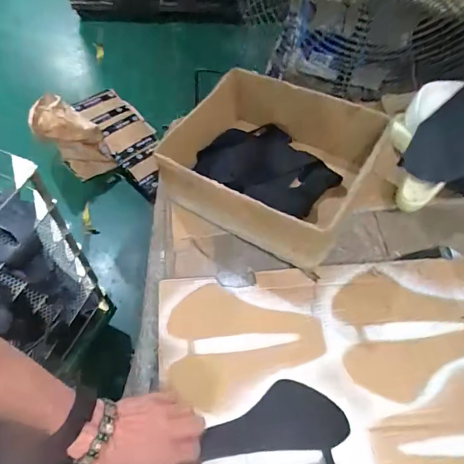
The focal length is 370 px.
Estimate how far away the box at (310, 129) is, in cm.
69.5
